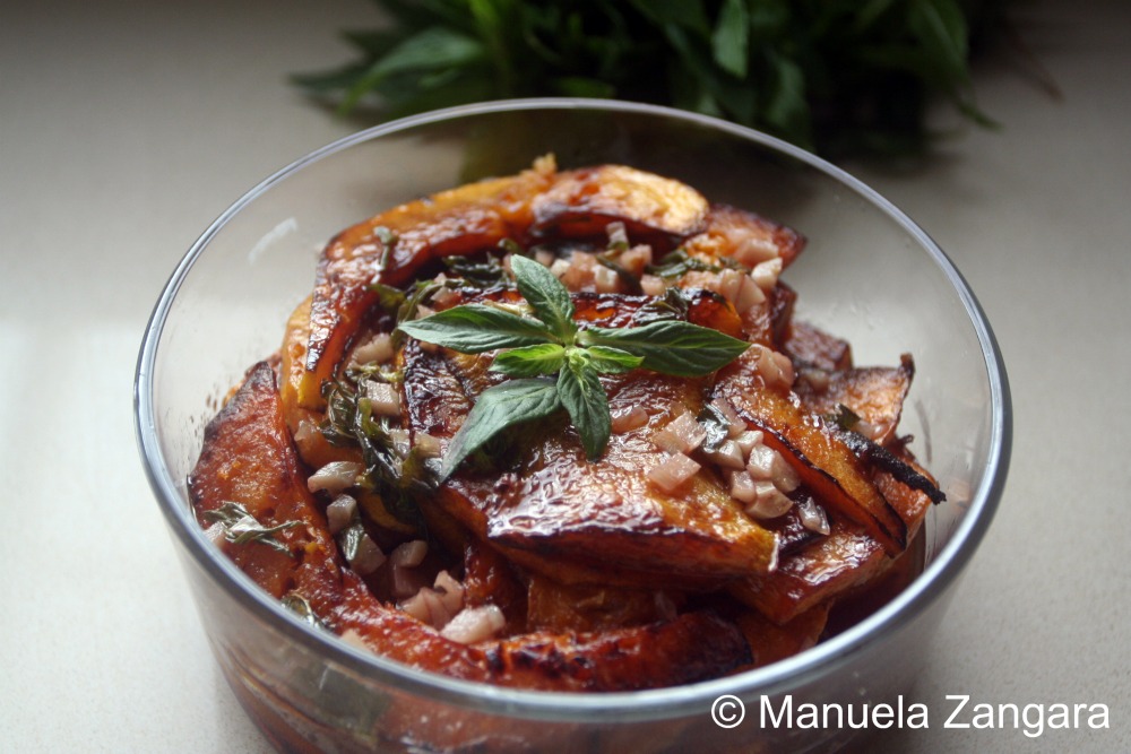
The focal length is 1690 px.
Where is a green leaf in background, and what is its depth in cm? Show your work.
Location: (417, 59)
Opposite edges: (346, 92), (477, 40)
Apparent span = √((477 − 346)² + (92 − 40)²) = 141 px
Physical span ≈ 4.2 cm
Distance = focal length × physical span / apparent span = 1690 × 4.2 / 141 = 50.3 cm
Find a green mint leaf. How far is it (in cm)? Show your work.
Location: (671, 345)
Opposite edges: (578, 336), (748, 347)
Apparent span = √((748 − 578)² + (347 − 336)²) = 170 px
Physical span ≈ 3.3 cm
Distance = focal length × physical span / apparent span = 1690 × 3.3 / 170 = 32.8 cm
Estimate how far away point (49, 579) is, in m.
0.383
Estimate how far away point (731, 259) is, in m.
0.370
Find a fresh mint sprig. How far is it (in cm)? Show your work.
Location: (559, 357)
Opposite edges: (403, 330), (749, 344)
Apparent span = √((749 − 403)² + (344 − 330)²) = 346 px
Physical span ≈ 6.6 cm
Distance = focal length × physical span / apparent span = 1690 × 6.6 / 346 = 32.2 cm
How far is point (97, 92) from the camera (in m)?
0.529
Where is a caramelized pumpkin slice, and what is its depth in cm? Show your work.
Location: (397, 634)
Opposite edges: (193, 471), (714, 675)
Apparent span = √((714 − 193)² + (675 − 471)²) = 560 px
Physical span ≈ 10.2 cm
Distance = focal length × physical span / apparent span = 1690 × 10.2 / 560 = 30.8 cm
